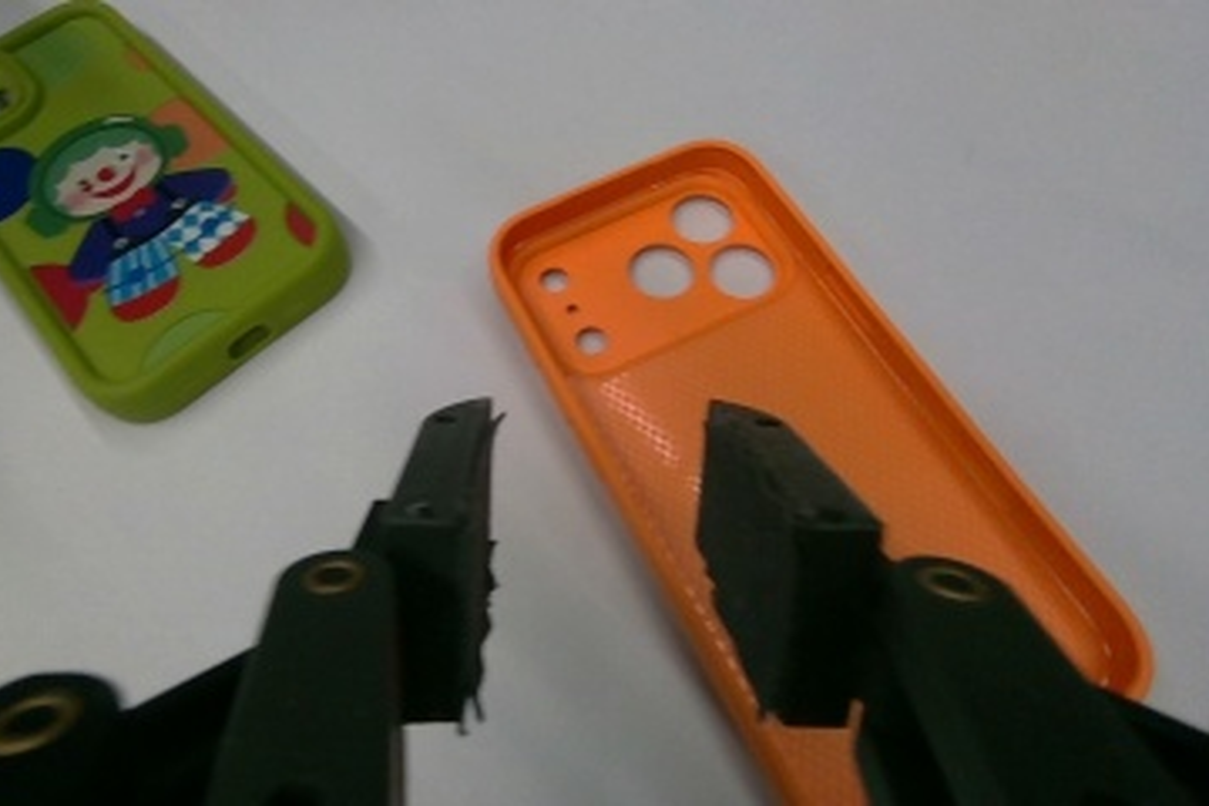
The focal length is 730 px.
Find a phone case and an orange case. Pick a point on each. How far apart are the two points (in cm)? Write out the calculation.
Phone case: pixel (162, 246), depth: about 19.1 cm
Orange case: pixel (683, 297), depth: about 18.2 cm
Gap in the image plane: about 13.6 cm
Depth gap = 19.1 - 18.2 = 0.9 cm
Total distance = sqrt(gap in the image plane^2 + depth gap^2) = sqrt(13.6^2 + 0.9^2) = 13.6 cm
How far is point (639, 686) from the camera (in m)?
0.14
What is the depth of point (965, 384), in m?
0.17
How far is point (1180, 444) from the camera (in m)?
0.15
